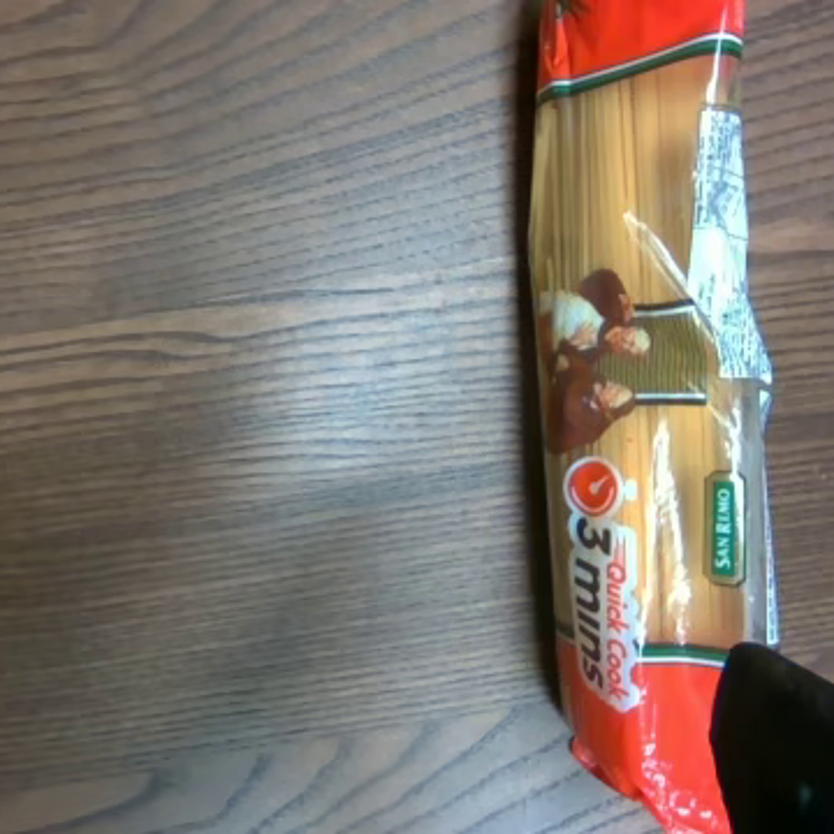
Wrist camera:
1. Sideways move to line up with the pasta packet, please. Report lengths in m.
The left/right displacement of the pasta packet relative to the tool tip is 0.105 meters to the right.
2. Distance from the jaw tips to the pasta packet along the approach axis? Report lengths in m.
Measured along the approach axis, the fingertips are short of the pasta packet by 0.137 meters.
